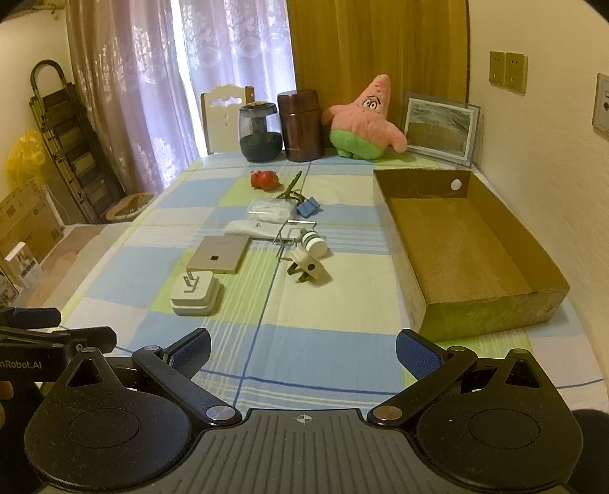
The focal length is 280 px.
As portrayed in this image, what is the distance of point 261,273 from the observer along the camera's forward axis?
1.370 ft

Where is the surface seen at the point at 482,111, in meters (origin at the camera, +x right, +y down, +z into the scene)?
(0.472, -0.400, 0.566)

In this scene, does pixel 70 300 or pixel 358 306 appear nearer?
pixel 358 306

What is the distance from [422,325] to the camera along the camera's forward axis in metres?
0.269

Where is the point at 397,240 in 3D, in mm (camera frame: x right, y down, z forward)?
(120, -28, 348)

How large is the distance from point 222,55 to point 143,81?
599 mm

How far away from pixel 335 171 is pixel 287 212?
9.02 inches

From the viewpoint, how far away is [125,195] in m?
2.045

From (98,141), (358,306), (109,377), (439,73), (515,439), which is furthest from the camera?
(98,141)

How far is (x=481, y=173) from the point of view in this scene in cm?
61.6

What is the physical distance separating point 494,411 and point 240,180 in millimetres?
704

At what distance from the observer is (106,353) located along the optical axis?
0.980ft

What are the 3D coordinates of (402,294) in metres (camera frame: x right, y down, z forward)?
(0.127, 0.041, 0.348)

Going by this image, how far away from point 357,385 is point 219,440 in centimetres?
24.7

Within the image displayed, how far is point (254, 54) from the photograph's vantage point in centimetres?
130.1

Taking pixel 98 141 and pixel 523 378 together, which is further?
pixel 98 141

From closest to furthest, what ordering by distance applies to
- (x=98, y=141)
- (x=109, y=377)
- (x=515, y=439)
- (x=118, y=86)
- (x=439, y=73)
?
1. (x=515, y=439)
2. (x=109, y=377)
3. (x=439, y=73)
4. (x=118, y=86)
5. (x=98, y=141)

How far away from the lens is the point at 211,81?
4.616 ft

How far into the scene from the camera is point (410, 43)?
1.839 feet

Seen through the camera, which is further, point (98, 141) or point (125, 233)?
point (98, 141)

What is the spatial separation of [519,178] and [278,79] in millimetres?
1439

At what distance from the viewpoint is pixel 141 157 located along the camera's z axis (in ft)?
5.840

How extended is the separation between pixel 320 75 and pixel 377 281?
0.618m
